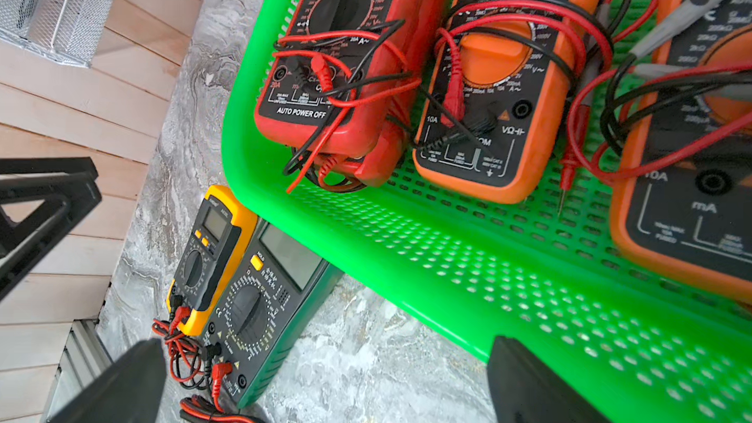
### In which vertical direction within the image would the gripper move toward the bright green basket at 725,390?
down

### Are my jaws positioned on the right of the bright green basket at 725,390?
No.

